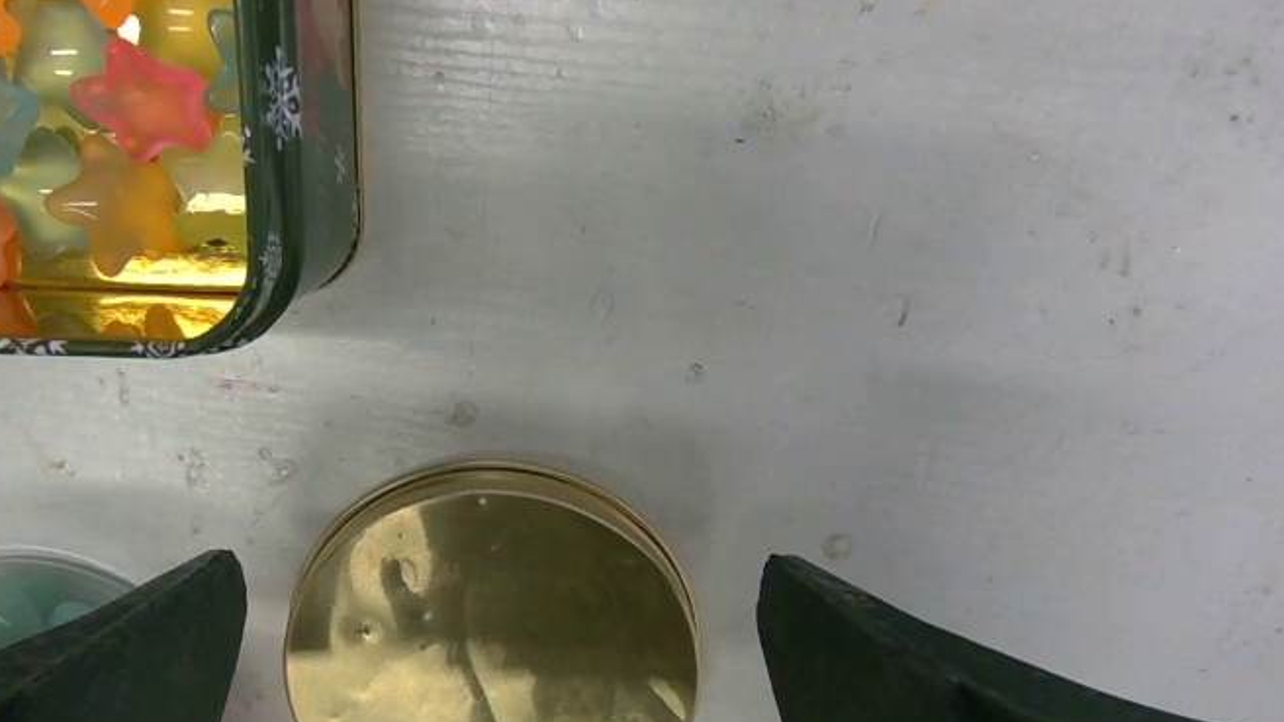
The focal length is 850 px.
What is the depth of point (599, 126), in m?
0.14
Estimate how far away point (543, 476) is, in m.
0.16
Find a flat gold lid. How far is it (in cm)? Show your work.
Pixel: (492, 652)
Edge pixels: (284, 651), (699, 651)
Size in the image = 699 - 284 = 415 px
Physical size: about 8.1 cm
Depth = focal length * physical size / size in the image = 850 * 8.1 / 415 = 16.6 cm
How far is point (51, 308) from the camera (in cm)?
12.7
